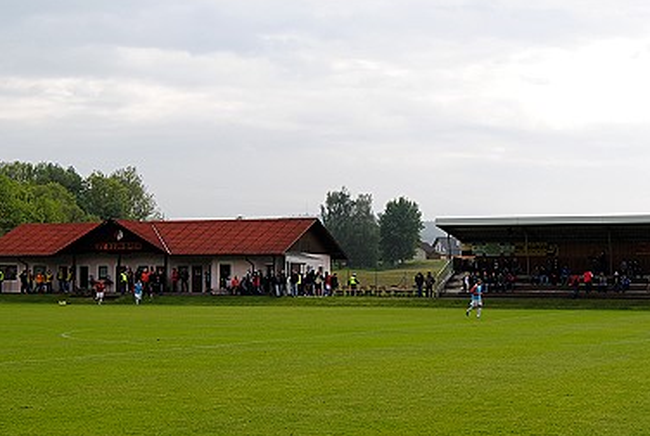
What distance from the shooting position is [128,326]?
3342 cm

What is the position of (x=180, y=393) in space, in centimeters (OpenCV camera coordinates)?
(-205, 251, 1432)

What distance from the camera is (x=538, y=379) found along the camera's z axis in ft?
51.8

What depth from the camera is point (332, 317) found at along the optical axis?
40.1 metres

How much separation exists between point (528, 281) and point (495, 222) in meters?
4.54

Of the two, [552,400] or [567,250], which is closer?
[552,400]

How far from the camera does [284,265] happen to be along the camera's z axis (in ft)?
233

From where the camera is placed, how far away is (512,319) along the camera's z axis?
3858 centimetres

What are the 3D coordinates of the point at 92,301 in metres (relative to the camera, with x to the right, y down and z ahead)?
(-14.61, 5.31, 63.93)

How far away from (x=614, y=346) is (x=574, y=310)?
995 inches

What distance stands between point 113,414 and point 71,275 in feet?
213

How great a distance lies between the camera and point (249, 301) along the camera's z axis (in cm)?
6122

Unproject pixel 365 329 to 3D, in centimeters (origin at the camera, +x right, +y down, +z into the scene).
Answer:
(127, 348, 3101)

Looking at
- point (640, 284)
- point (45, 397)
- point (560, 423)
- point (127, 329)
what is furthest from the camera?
point (640, 284)

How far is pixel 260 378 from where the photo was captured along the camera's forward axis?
53.5ft

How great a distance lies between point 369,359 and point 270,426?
8760mm

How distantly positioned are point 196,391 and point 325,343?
1015 centimetres

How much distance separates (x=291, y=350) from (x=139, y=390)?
7745 mm

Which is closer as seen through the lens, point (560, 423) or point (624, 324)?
point (560, 423)

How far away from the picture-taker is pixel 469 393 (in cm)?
1408

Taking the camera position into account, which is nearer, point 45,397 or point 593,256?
point 45,397

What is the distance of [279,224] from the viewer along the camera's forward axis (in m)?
74.9

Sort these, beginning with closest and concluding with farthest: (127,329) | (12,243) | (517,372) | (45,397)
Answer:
(45,397)
(517,372)
(127,329)
(12,243)
